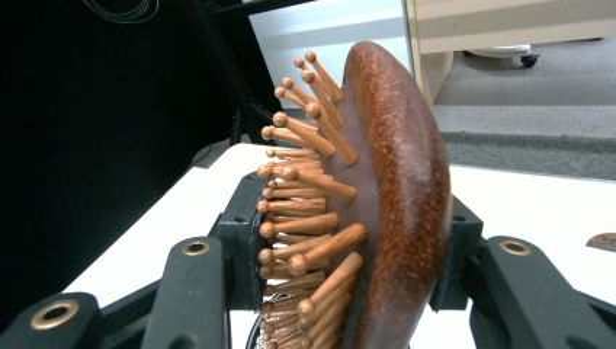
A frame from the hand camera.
Measured in 3D, the distance from the surface at (144, 118) to the hairbrush at (392, 197) is 1435 mm.
The segment joining the surface at (185, 221) and the surface at (458, 124) has a length of 1295 mm.
The distance between the lens and the hairbrush at (392, 197) is 60 mm.
The distance of the surface at (451, 37) from the surface at (596, 144) is about 624 mm.
The camera's distance to the surface at (451, 37) comes out to 1174 mm.
Relative to the camera, the surface at (185, 221) sits at a depth of 441 mm.
Measured from the camera, the surface at (257, 57) is 1381 mm away.
Depth comparison of the surface at (458, 124) and the surface at (268, 213): the farther is the surface at (458, 124).
